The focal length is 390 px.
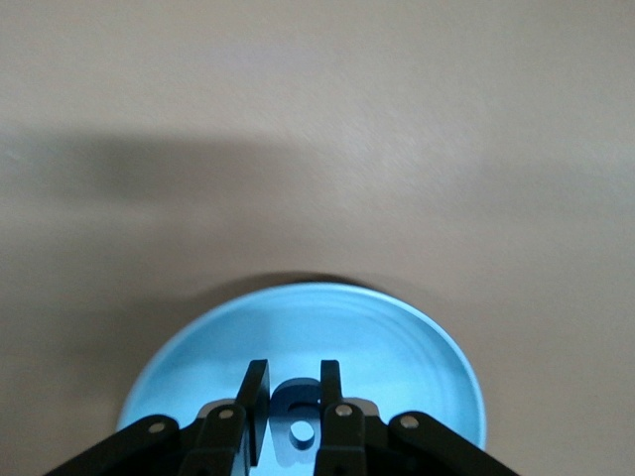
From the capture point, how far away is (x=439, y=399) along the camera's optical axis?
8.92 inches

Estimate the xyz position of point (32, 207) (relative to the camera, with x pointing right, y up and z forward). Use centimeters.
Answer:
(-13.9, 1.5, 18.4)

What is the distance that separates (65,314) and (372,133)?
18.4 centimetres

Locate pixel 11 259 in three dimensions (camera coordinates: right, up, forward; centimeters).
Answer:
(-15.2, -1.0, 18.7)

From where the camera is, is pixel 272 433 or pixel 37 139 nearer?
pixel 272 433

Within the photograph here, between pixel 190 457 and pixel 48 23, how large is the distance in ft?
0.628

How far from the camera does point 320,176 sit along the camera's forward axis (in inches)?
7.90

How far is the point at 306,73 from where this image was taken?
19.0 centimetres

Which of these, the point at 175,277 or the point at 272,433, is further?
the point at 175,277

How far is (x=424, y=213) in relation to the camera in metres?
0.212

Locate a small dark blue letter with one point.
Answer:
[295, 416]

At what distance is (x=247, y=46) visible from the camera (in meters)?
0.183

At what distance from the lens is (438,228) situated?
21.5 cm

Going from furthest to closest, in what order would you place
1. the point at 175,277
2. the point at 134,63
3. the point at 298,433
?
the point at 175,277 > the point at 134,63 > the point at 298,433

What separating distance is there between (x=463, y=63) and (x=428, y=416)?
173 mm

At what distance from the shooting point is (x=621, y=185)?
224 mm

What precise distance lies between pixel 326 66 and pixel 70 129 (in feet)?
0.415

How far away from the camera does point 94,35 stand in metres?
0.173
